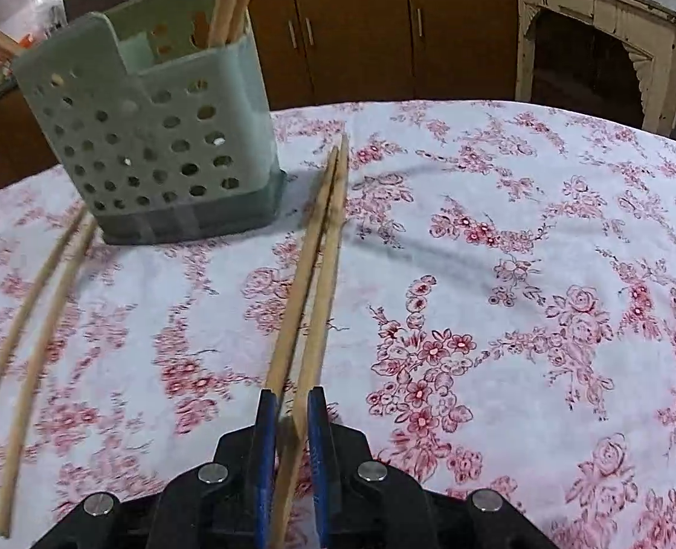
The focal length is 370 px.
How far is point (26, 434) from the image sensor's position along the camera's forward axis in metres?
0.124

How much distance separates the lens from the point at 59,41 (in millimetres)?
112

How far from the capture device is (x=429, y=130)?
0.926 ft

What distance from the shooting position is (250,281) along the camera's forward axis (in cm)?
18.3

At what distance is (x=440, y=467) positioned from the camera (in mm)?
115

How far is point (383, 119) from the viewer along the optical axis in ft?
0.977

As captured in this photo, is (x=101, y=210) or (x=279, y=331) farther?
(x=101, y=210)

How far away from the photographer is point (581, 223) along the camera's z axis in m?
0.199

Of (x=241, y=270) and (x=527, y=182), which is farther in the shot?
(x=527, y=182)

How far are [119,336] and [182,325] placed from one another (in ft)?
0.122

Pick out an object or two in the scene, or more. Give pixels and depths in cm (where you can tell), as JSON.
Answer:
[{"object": "pale wooden sideboard", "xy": [595, 35]}, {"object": "grey-green perforated holder", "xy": [148, 144], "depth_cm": 16.5}]

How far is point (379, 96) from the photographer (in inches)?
51.07

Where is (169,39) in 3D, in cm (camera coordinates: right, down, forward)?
(-9.3, -14.2, 17.2)

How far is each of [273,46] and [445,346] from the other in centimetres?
131.4

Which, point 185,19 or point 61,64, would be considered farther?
point 185,19

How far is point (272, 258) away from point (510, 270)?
4.84 inches

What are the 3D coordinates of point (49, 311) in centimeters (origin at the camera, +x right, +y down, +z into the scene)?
(-17.8, 2.0, 18.0)

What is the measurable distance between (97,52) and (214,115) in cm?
6.8
